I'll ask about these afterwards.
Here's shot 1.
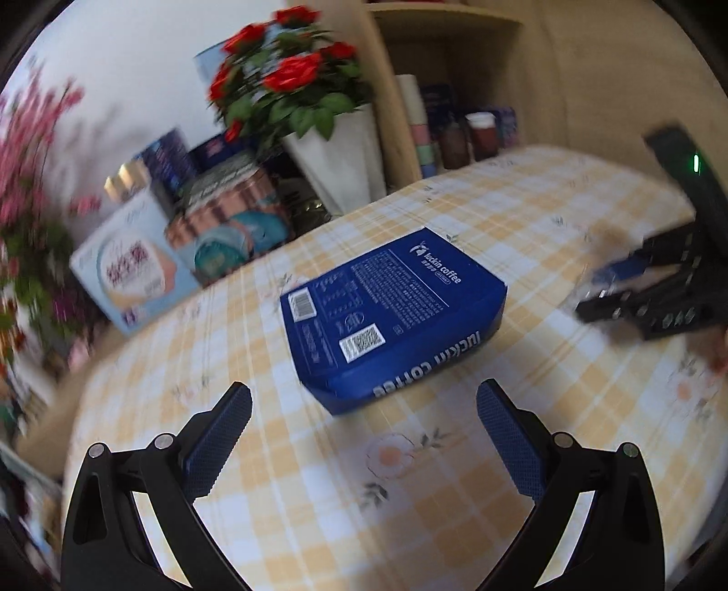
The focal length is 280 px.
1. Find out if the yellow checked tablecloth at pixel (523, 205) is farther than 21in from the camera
No.
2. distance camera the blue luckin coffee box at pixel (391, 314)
~7.5in.
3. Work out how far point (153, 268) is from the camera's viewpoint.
~17.5in.
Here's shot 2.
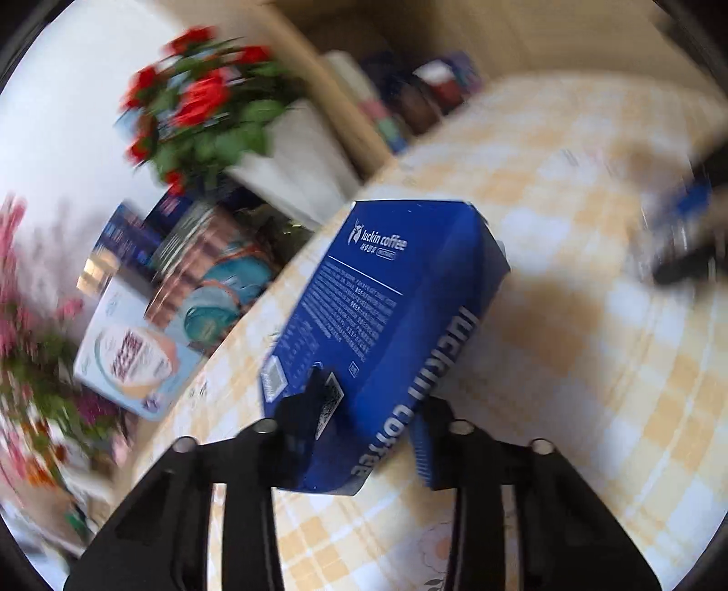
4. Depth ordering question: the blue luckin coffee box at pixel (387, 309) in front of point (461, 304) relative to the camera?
No.
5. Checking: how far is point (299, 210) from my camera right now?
~16.2in.
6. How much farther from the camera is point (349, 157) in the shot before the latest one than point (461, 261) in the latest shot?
13.1in.
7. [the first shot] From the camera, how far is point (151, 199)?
~14.9in.
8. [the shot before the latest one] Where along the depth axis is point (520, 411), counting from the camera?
~3.1in.
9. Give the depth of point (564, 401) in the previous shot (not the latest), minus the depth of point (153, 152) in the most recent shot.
-5.1in.
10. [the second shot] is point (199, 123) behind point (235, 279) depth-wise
No.
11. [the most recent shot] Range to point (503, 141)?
~10.4in.
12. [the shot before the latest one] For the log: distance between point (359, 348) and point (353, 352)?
~0.2in.
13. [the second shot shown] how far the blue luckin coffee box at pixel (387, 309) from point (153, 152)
~15.7in.
